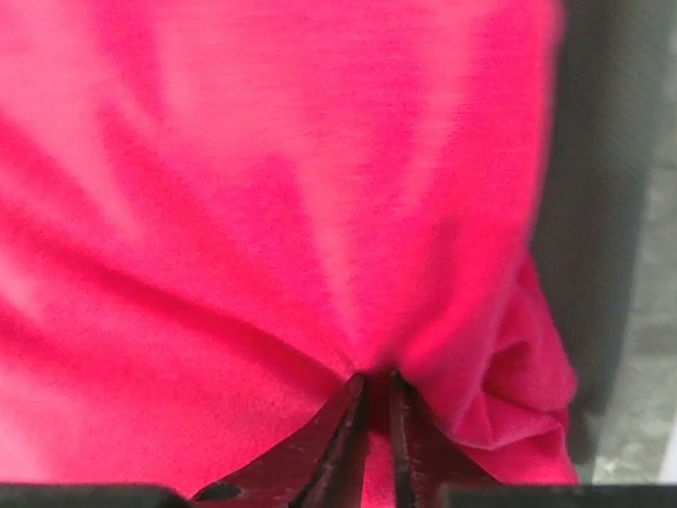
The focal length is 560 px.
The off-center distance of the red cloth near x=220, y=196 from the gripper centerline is 4 cm left.
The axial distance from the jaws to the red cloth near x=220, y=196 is 3 cm.
